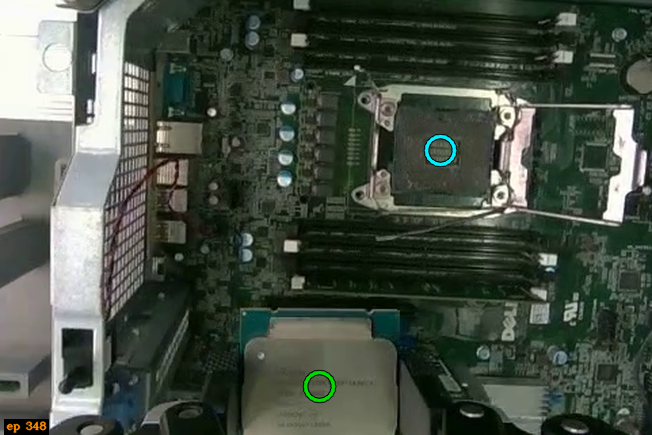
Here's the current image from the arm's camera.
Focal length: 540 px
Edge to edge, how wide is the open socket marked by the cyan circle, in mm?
approx. 69mm
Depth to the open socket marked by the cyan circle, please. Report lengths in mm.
approx. 316mm
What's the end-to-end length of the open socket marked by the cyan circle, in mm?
approx. 139mm
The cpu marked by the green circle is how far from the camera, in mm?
approx. 146mm
